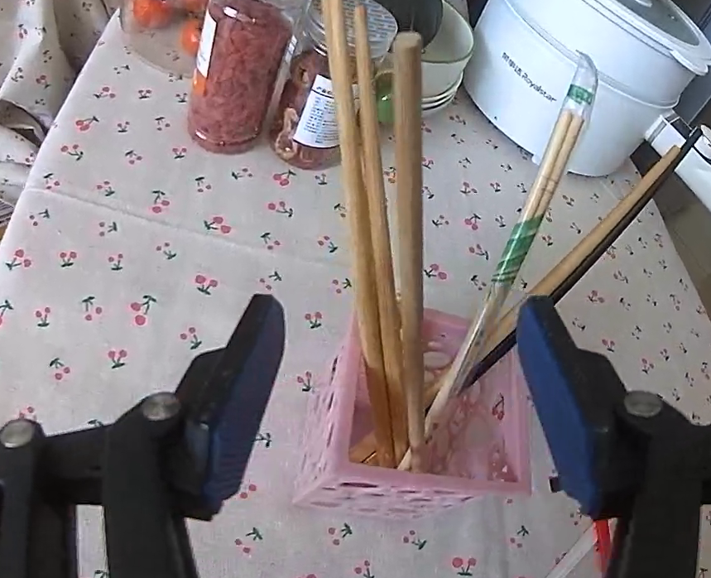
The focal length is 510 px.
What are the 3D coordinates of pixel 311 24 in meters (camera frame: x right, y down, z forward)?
(-0.029, -0.156, 0.274)

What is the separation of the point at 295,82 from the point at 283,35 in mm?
40

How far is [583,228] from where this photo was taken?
1.426 feet

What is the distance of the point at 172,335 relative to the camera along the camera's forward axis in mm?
269

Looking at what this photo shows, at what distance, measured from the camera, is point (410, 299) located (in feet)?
0.562

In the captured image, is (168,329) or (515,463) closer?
(515,463)

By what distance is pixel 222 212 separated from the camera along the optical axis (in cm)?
31.9

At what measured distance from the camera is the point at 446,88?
0.394 meters

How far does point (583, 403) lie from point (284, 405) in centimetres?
21.0

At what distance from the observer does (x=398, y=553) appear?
0.244m

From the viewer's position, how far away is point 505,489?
0.573ft

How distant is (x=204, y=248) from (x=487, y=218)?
224 mm

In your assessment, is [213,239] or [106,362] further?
[213,239]

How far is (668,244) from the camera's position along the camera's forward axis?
0.468 metres

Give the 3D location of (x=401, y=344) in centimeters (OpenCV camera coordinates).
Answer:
(1.7, 2.1, 18.9)

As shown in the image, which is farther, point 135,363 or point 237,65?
point 237,65

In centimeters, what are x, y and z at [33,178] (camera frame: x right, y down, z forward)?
(-21.2, -5.9, 27.9)

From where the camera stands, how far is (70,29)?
0.408m

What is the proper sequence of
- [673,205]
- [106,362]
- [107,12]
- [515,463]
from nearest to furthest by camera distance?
1. [515,463]
2. [106,362]
3. [107,12]
4. [673,205]

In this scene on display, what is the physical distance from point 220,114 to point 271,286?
0.388 ft

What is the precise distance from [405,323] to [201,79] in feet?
0.715

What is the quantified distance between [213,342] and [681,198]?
1.079 m

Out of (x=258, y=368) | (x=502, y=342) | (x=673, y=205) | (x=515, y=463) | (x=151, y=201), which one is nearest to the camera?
(x=258, y=368)
